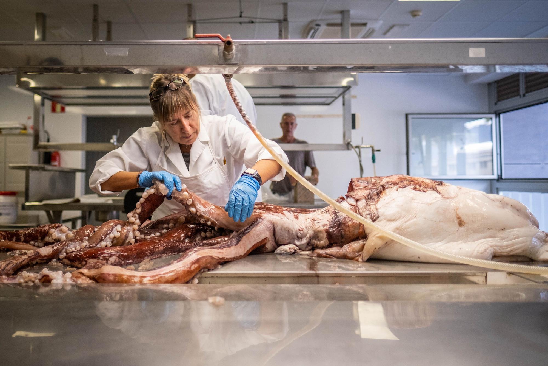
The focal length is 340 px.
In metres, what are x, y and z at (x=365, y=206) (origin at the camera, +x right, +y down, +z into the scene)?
(0.46, 0.12, 1.73)

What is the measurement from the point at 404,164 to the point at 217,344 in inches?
298

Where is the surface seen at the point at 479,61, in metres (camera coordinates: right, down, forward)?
(0.76, -0.45, 1.27)

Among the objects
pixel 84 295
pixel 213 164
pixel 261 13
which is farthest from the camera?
pixel 261 13

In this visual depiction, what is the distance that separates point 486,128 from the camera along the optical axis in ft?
25.6

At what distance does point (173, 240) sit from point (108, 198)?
3833mm

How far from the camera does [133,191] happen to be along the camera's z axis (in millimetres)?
3715

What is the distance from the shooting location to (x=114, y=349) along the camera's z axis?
0.71 metres

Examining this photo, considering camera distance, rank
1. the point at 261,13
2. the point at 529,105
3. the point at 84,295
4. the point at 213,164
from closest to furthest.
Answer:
the point at 84,295 < the point at 213,164 < the point at 261,13 < the point at 529,105

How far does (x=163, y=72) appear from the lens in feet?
4.26

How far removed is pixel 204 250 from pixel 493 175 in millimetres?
8274

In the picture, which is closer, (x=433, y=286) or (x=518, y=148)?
(x=433, y=286)

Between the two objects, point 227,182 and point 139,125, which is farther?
point 139,125

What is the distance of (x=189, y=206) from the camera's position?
1.61 meters

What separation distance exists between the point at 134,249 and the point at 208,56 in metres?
0.85

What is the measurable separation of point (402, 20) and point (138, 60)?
5.08 metres

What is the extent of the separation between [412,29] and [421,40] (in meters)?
5.05

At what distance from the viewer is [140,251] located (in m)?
1.46

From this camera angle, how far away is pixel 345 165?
24.7 ft

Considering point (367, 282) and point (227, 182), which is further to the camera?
point (227, 182)

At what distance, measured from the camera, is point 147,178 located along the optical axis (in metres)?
1.80

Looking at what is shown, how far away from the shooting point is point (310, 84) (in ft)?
12.1

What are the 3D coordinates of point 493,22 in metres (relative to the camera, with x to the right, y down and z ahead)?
(3.40, -2.48, 5.30)
